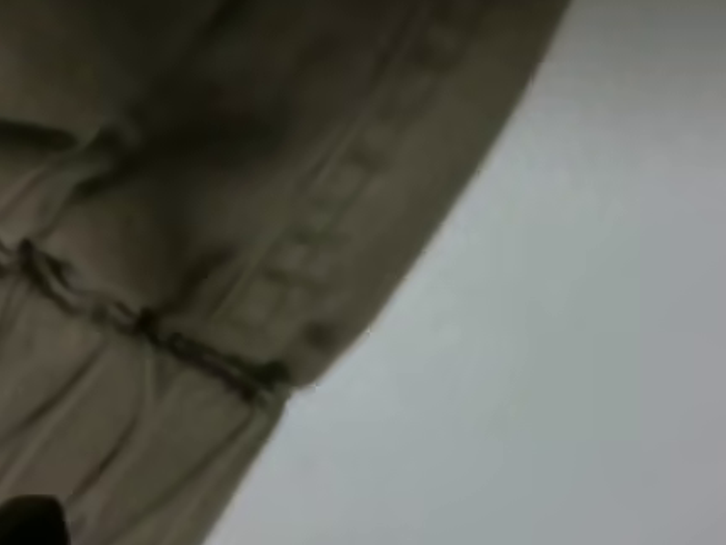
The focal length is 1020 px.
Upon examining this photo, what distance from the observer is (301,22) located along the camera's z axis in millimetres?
142

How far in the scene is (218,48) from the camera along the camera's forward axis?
0.14 metres

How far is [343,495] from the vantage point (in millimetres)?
188

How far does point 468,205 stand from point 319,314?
1.17 inches

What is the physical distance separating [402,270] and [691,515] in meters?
0.07

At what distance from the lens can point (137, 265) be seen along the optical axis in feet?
0.52

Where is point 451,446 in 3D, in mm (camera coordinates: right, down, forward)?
(16, 31, 182)

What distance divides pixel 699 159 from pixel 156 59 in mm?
82

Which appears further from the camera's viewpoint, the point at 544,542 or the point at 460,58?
the point at 544,542

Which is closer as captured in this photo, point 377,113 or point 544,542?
point 377,113

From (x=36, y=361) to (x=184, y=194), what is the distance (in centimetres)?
3.6

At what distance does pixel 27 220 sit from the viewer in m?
0.15

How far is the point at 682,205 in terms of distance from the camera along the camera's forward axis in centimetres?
16.0

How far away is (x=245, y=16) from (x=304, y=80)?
1.1 centimetres

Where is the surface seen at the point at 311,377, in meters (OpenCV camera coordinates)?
(-0.009, 0.017, 0.171)

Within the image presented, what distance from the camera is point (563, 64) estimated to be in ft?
0.50

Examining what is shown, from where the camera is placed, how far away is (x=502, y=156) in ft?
0.52

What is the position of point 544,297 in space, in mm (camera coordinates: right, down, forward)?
(30, 4, 168)

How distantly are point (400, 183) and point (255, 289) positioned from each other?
0.03 m

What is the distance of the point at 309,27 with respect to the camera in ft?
0.47

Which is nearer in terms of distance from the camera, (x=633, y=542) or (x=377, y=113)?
(x=377, y=113)
